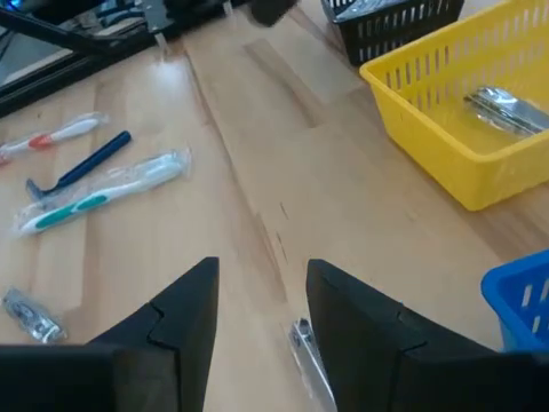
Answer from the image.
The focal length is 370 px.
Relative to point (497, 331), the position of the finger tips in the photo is higher.
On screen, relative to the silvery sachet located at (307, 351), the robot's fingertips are higher.
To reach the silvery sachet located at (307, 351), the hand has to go right.
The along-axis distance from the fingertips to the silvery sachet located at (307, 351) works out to 2 inches.
